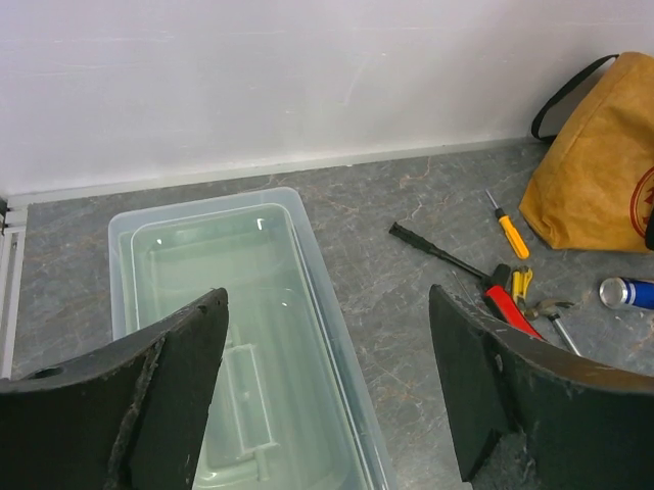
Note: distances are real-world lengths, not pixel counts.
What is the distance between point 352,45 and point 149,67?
274 mm

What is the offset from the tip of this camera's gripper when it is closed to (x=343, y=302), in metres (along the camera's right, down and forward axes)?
(0.018, 0.064, 0.445)

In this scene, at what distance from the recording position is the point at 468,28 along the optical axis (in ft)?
1.933

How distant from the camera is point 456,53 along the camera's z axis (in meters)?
0.624

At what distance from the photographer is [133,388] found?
80mm

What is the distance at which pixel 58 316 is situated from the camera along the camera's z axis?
535 mm

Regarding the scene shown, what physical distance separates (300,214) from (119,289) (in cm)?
19.1

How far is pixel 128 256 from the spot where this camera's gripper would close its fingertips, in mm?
301

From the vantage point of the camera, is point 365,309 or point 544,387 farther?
point 365,309

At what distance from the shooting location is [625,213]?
0.613 metres

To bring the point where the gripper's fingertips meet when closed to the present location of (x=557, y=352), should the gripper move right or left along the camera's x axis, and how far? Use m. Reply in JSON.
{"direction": "right", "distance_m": 0.052}

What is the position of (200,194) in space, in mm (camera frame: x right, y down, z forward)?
(-218, -85, 659)

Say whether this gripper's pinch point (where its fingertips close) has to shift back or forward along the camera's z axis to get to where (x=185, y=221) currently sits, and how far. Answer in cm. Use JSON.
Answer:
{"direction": "forward", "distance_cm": 24.9}

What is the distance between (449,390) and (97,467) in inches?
3.80

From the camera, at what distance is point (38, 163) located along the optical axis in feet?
1.924

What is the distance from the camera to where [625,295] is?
61.3cm

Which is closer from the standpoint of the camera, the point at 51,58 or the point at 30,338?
the point at 51,58

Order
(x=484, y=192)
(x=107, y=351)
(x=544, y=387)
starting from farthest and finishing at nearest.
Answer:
(x=484, y=192), (x=107, y=351), (x=544, y=387)

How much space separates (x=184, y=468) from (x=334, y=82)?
0.591 m

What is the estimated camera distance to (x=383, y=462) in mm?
350

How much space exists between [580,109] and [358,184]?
0.384 metres

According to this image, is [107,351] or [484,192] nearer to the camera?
[107,351]

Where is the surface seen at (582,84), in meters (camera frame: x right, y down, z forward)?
(0.455, -0.295, 0.721)

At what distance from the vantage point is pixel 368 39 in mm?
562

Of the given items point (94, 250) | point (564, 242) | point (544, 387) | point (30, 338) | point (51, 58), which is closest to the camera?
point (544, 387)

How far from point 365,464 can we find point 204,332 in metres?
0.277

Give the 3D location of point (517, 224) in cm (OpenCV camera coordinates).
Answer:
(33.1, -4.0, 71.6)
